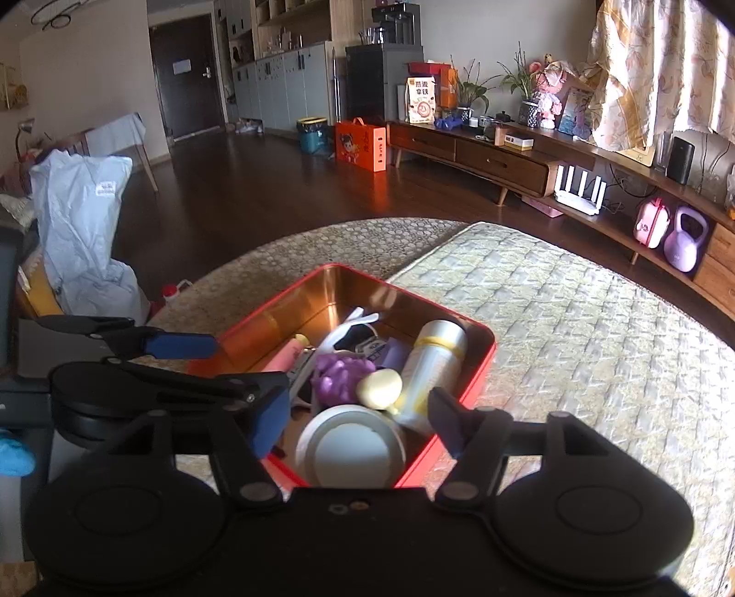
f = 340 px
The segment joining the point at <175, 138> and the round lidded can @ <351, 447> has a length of 18.0 ft.
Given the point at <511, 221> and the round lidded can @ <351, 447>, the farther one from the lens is the point at <511, 221>.
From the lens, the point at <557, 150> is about 4.5 ft away.
